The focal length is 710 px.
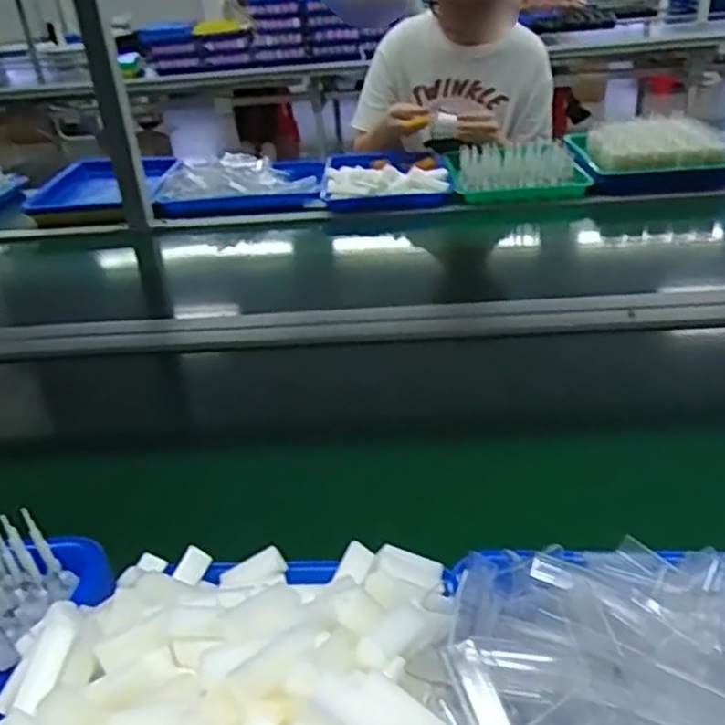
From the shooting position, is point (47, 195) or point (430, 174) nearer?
point (430, 174)

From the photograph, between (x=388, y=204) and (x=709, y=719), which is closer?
(x=709, y=719)

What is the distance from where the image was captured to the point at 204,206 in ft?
4.60

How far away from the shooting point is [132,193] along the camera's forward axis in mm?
1328

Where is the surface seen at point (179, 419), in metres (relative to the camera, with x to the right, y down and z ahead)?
(-0.331, 0.103, 1.293)

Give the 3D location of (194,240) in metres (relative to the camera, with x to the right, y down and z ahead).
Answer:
(-0.345, -0.250, 1.464)

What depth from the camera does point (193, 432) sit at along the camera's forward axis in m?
1.30

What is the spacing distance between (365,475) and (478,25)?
39.09 inches

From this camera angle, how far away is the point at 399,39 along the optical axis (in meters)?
1.70

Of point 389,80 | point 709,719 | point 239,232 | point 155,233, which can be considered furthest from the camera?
point 389,80

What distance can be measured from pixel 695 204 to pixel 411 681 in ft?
4.30

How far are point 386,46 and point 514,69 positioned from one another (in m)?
0.31

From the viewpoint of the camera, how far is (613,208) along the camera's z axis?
1411 millimetres

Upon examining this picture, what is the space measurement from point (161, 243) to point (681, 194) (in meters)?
1.01

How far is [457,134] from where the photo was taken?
5.137 ft

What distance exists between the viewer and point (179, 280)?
4.936 ft

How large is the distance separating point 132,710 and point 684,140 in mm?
1321

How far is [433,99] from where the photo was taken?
5.803 ft

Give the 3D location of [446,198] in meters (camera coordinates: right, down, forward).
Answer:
(0.164, -0.318, 1.387)

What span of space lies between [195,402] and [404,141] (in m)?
0.90

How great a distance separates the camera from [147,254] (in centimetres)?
139.4

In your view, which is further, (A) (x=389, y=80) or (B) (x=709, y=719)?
(A) (x=389, y=80)

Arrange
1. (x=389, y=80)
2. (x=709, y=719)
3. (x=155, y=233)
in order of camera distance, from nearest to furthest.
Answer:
(x=709, y=719)
(x=155, y=233)
(x=389, y=80)
